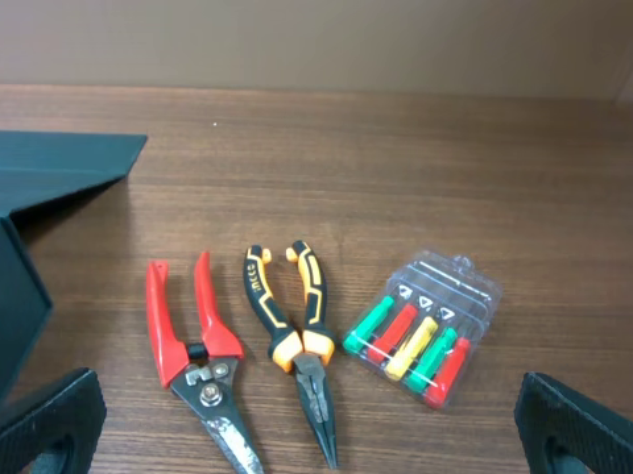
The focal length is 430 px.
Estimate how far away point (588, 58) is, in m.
0.577
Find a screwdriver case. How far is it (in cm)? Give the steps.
Pixel: (413, 337)
Edge pixels: (383, 289), (474, 349)
Span in the image = sqrt((474 - 383)^2 + (349 - 289)^2) = 109 px
Physical span: about 7.2 cm
Distance from the camera = focal length * physical span / span in the image = 430 * 7.2 / 109 = 28.4 cm
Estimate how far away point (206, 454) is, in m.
0.226
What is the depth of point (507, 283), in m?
0.335
